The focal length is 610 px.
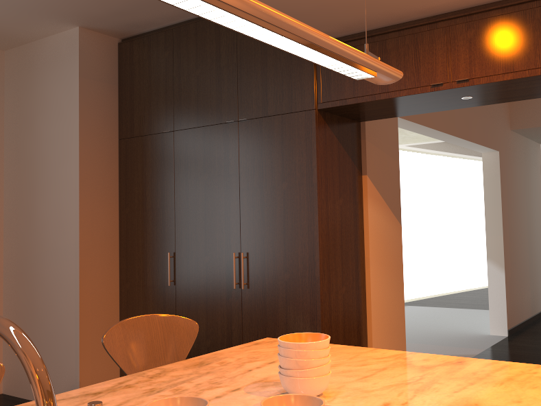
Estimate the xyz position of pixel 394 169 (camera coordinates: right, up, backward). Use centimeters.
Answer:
(100, 27, -487)

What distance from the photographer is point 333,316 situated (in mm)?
4050

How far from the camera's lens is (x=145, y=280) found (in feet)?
16.0

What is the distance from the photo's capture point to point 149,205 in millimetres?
4870

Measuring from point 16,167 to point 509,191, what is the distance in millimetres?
5795

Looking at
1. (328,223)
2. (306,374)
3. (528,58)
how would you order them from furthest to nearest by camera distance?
(328,223)
(528,58)
(306,374)

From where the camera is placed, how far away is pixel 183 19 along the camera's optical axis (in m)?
4.71

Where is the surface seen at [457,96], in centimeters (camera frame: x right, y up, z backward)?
(114, 65, -367)

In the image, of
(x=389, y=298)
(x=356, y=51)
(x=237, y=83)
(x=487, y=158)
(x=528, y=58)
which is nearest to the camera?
(x=356, y=51)

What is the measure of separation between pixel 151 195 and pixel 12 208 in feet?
4.44

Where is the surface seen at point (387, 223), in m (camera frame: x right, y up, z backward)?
(0.90, -0.16, -4.71)

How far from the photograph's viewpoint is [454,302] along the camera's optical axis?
10.7m

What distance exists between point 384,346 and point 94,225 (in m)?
2.45

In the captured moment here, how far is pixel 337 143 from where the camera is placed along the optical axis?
13.8 ft

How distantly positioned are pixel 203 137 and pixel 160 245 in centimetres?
93

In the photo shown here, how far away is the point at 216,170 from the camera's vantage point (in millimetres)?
4468

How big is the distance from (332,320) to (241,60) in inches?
76.0

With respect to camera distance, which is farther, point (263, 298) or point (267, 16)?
point (263, 298)

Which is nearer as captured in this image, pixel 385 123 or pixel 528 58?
pixel 528 58

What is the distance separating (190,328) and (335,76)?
2.17 m

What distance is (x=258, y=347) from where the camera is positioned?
2.27 m

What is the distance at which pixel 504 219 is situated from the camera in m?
7.48

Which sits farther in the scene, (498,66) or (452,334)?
(452,334)
